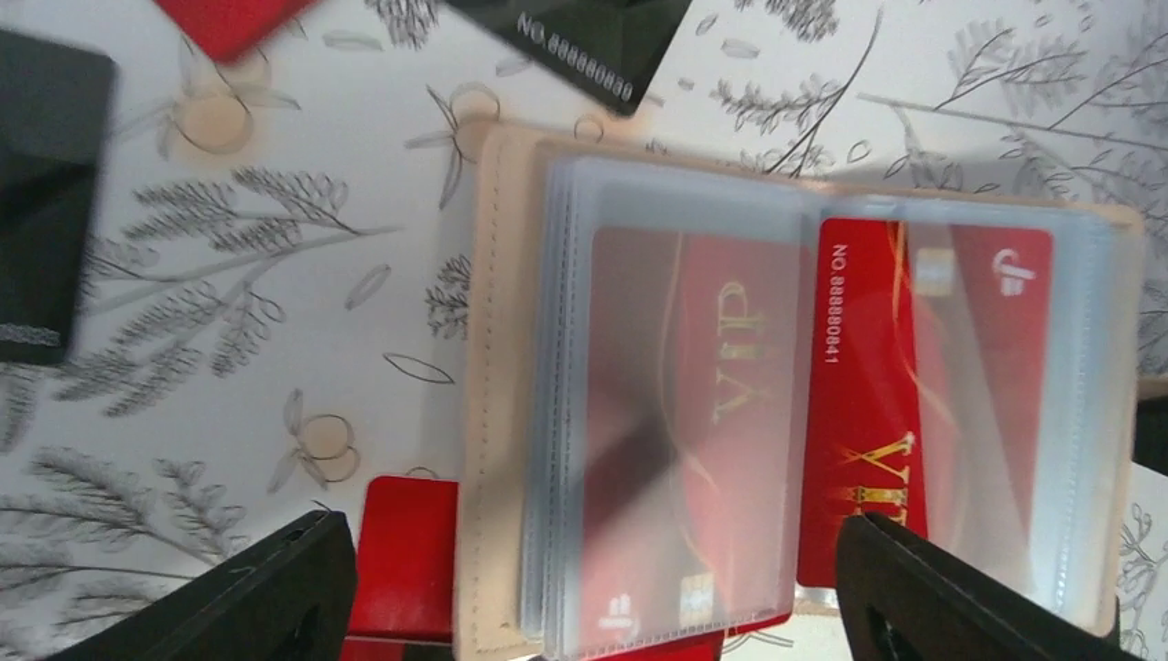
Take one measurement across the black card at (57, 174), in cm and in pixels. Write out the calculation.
Actual size ≈ 5.3 cm
Opposite edges: (57, 44), (57, 362)
Size in the image = 362 − 44 = 318 px
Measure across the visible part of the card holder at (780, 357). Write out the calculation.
Actual size ≈ 9.9 cm
Opposite edges: (784, 617), (812, 183)
Size in the image = √((812 − 784)² + (617 − 183)²) = 435 px
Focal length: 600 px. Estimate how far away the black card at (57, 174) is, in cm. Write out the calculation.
Depth = focal length × actual size ÷ size in the image = 600 × 5.3 ÷ 318 = 10.0 cm
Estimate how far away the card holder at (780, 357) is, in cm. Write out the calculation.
Depth = focal length × actual size ÷ size in the image = 600 × 9.9 ÷ 435 = 13.7 cm
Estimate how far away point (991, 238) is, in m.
0.134
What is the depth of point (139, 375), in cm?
10.4
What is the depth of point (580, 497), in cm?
11.2
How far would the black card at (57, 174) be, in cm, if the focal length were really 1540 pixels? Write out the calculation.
Depth = focal length × actual size ÷ size in the image = 1540 × 5.3 ÷ 318 = 25.7 cm
